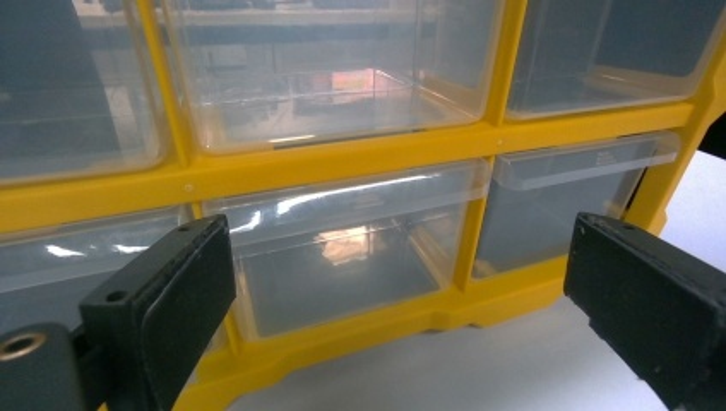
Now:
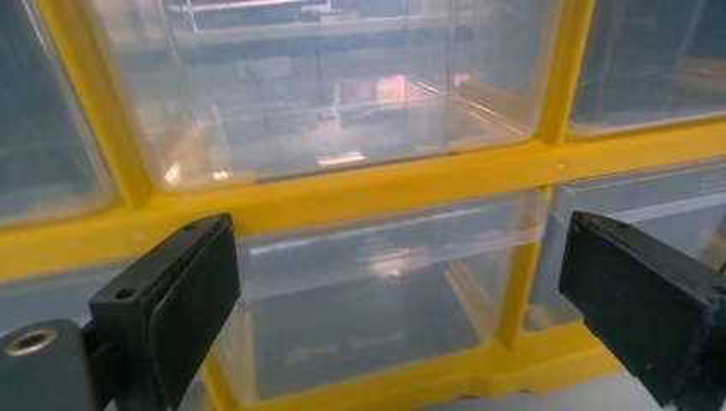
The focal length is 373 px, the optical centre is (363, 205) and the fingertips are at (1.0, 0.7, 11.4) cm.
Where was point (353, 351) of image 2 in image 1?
[335, 295]
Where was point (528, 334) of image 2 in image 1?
[476, 280]
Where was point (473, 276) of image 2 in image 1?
[432, 237]
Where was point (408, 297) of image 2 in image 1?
[379, 253]
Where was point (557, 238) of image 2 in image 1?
[498, 196]
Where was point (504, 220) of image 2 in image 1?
[459, 181]
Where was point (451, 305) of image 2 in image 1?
[416, 256]
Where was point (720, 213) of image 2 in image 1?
[616, 182]
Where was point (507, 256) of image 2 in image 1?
[462, 210]
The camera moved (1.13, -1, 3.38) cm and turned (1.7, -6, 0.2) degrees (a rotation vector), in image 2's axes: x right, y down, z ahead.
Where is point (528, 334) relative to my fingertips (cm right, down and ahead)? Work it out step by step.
In image 1: (476, 280)
Lens distortion: small
Corrected for the turn = (476, 280) rotated by (-1.7, 6, -0.2) degrees = (521, 294)
Disparity in y = 294 - 334 = -40 px
Pixels from centre = 294 - 205 = 89 px
Depth = (focal length * move down - pixels from centre * move ahead) / disparity = (373 * (-1) - 89 * 3.38) / (-40) = (-373 - 300.82) / (-40) = -673.82 / (-40) = 16.8 cm
Right of the camera = (x - centre x) * depth / focal length = (528 - 363) * 16.8 / 373 = 7.4 cm
Down from the camera = (y - centre y) * depth / focal length = (334 - 205) * 16.8 / 373 = 5.8 cm
Offset = (right, down, depth) - fingertips = (7.4, 5.8, 16.8) - (1.0, 0.7, 11.4) = (6.4, 5.1, 5.4) cm
Would closing now pinch that exact spot? no
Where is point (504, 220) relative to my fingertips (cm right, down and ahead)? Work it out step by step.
In image 1: (459, 181)
Lens distortion: small
Corrected for the turn = (459, 181) rotated by (-1.7, 6, -0.2) degrees = (502, 191)
Disparity in y = 191 - 220 = -29 px
Pixels from centre = 191 - 205 = -14 px
Depth = (focal length * move down - pixels from centre * move ahead) / disparity = (373 * (-1) - (-14) * 3.38) / (-29) = (-373 - (-47.32)) / (-29) = -325.68 / (-29) = 11.2 cm
Right of the camera = (x - centre x) * depth / focal length = (504 - 363) * 11.2 / 373 = 4.2 cm
Down from the camera = (y - centre y) * depth / focal length = (220 - 205) * 11.2 / 373 = 0.5 cm
Offset = (right, down, depth) - fingertips = (4.2, 0.5, 11.2) - (1.0, 0.7, 11.4) = (3.2, -0.2, -0.2) cm
Would closing now pinch that exact spot? maybe
